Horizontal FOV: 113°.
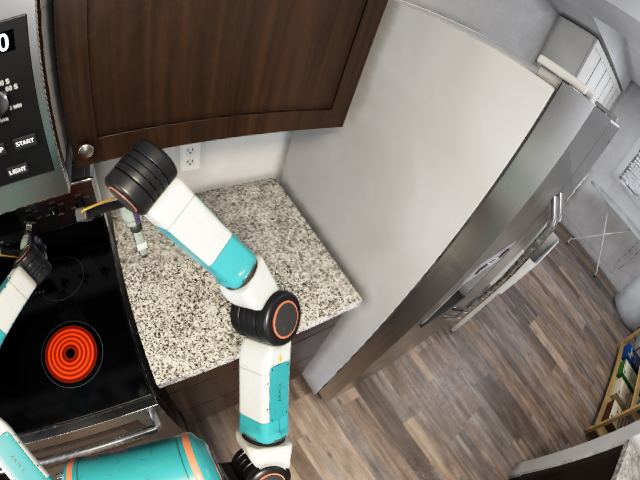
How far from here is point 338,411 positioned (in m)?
1.596

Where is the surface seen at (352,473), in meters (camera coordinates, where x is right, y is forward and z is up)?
(0.168, 1.372, -1.206)

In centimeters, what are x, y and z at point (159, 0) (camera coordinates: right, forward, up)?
(-25.3, 37.0, 37.8)

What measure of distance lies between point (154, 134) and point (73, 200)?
1.411 ft

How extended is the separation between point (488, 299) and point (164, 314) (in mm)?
1829

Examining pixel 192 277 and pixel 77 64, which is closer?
pixel 77 64

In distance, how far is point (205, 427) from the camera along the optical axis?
1.358 meters

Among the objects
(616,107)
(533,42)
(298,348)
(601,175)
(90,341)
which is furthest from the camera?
(601,175)

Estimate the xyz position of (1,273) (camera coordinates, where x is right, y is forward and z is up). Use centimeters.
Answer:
(-100.6, 66.9, -10.6)

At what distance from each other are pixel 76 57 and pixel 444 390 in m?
2.259

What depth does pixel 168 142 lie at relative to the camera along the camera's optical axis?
580 mm

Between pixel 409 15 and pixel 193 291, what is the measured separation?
0.910 m

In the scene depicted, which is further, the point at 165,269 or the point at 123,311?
the point at 165,269

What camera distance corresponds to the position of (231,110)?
0.618 metres

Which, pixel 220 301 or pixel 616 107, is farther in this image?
pixel 616 107

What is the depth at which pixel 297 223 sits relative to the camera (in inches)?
45.65

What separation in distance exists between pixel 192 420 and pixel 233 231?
90.7cm

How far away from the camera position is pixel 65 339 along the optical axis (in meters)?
0.646

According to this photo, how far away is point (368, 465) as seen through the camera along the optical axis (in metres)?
1.417

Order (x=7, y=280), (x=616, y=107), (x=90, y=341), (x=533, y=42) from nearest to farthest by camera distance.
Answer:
(x=7, y=280), (x=90, y=341), (x=533, y=42), (x=616, y=107)

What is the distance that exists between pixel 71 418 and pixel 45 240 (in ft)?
1.791

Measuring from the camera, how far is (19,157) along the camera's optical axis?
33.4cm

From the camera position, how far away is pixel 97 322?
711 mm
